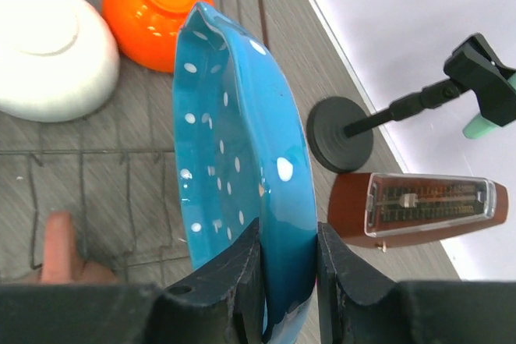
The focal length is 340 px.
Is the brown metronome closer to the left or right edge of the photo?
right

Which border of the image, left or right, is farther from the brown metronome?
left

